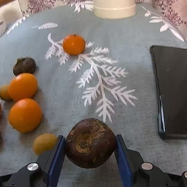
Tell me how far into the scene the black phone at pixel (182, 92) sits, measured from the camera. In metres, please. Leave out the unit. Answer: 0.155
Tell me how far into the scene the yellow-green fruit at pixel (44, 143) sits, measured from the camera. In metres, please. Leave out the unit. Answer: 0.131
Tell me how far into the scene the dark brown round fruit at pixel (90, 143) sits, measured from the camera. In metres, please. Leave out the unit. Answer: 0.106
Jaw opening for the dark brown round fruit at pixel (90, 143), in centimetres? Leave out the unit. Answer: 3.7
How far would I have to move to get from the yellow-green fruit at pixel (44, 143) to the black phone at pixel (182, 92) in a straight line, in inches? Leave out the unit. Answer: 6.6
